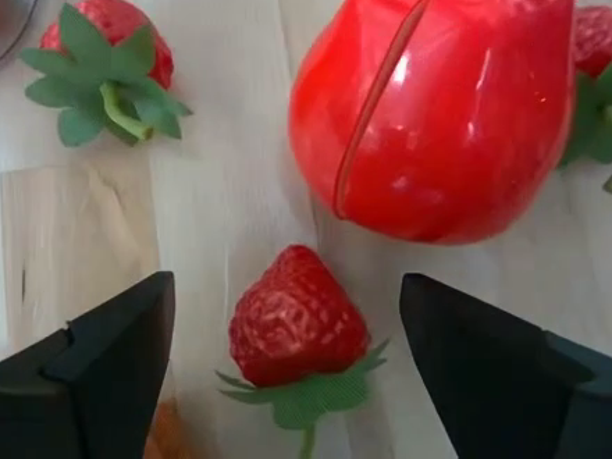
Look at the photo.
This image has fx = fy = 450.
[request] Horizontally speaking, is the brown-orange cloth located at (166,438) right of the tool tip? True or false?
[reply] False.
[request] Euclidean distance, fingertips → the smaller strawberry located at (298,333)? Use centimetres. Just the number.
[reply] 1.4
